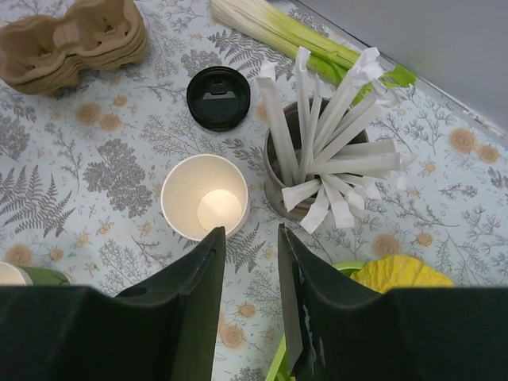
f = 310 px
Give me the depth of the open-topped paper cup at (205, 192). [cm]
Its depth is about 40.7 centimeters.
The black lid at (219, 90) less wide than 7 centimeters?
no
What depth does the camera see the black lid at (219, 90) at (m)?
About 0.458 meters.
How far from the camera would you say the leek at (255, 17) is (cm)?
48.2 centimeters from the camera.
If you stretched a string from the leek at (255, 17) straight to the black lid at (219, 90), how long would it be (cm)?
Roughly 13.6 centimeters.
